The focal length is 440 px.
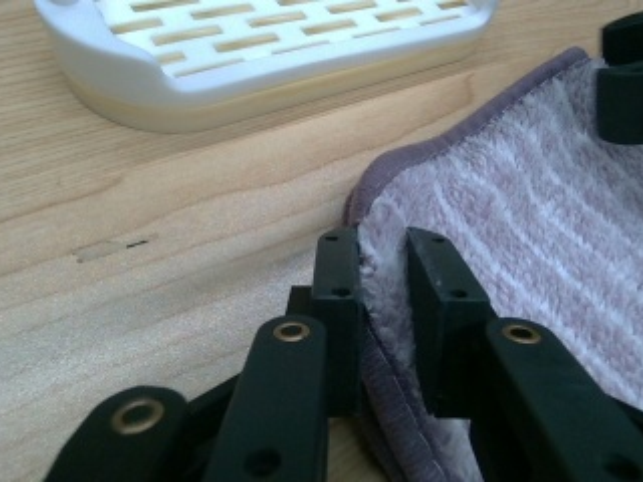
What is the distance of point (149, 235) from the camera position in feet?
0.371

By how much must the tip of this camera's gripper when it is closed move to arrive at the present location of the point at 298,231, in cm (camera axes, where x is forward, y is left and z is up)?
(0.8, 2.0, 1.0)

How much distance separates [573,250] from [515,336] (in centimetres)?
5.8

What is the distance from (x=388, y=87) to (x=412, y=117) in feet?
0.053

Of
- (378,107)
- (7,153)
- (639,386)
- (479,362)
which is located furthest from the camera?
(378,107)

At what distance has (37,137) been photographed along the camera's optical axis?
12.4 cm

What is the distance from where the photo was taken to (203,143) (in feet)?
0.433

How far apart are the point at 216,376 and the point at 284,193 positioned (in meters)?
0.054

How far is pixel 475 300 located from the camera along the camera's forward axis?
7.0 cm

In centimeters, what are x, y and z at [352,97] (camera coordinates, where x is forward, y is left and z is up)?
(15.4, -1.1, 5.1)

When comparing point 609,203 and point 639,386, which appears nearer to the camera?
point 639,386

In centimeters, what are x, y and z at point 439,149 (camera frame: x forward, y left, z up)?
(12.2, -3.3, 2.6)

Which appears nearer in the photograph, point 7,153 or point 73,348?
point 73,348

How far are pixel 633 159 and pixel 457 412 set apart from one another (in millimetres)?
121

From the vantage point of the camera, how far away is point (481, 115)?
133mm

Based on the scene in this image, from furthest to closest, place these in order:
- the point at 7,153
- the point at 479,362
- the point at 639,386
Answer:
the point at 7,153 → the point at 639,386 → the point at 479,362

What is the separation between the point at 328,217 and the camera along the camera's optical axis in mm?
125

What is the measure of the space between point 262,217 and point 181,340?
0.128ft

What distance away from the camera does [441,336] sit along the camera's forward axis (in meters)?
0.072

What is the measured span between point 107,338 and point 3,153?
0.062 m

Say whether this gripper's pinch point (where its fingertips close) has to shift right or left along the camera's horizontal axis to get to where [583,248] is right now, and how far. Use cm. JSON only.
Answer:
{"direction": "right", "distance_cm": 5.5}

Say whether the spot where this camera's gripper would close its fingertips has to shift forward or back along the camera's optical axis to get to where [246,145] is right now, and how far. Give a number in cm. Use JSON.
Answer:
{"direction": "forward", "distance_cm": 2.1}

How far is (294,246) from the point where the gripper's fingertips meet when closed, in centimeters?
2.3

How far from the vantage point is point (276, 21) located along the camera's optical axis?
150 millimetres

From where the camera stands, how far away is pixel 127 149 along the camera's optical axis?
0.415ft

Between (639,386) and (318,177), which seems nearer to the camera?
(639,386)

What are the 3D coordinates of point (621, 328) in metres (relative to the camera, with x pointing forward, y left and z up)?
(0.100, -0.071, -0.021)
